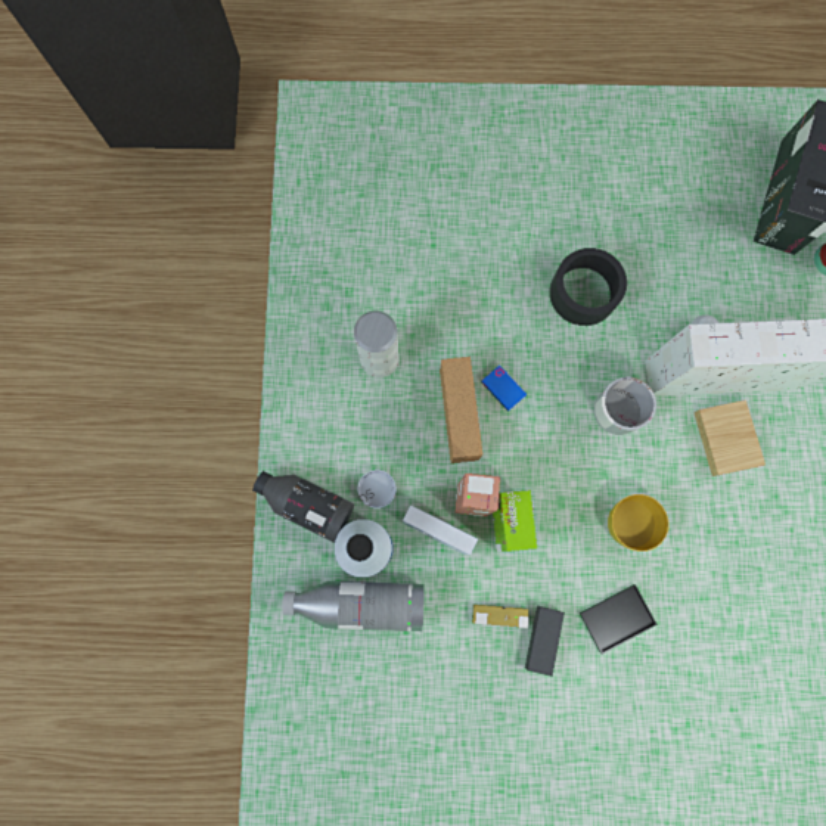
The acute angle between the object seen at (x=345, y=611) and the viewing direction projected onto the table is 90°.
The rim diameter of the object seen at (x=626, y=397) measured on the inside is 0.06 m.
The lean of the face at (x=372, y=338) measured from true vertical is 89°.
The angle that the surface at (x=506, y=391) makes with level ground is 1°.
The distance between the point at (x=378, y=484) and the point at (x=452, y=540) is 0.14 m.
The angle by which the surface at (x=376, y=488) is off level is 0°.
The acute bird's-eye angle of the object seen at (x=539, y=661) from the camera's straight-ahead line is 12°.
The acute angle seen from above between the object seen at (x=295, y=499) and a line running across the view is 26°.
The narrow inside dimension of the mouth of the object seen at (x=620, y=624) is 0.05 m.
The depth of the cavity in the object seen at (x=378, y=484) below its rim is 0.01 m.
